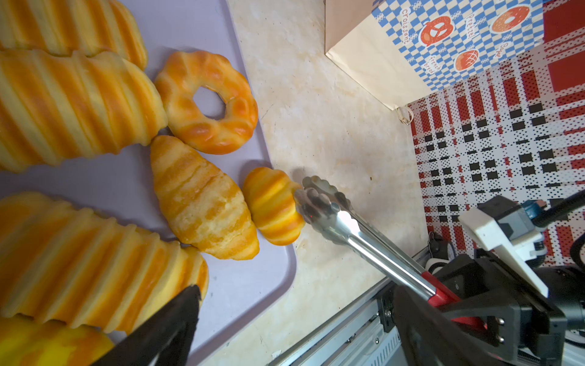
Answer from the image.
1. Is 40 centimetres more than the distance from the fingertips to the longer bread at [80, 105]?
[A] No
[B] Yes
B
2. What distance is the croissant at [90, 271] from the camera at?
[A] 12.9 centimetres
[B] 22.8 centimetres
A
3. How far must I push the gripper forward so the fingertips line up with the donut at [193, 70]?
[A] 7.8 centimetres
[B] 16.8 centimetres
B
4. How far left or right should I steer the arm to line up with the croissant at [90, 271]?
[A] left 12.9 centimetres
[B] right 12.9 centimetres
A
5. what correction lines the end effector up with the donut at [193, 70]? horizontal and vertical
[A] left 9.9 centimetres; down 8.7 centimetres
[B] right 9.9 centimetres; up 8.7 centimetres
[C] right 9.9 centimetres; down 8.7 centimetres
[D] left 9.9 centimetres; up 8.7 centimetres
D
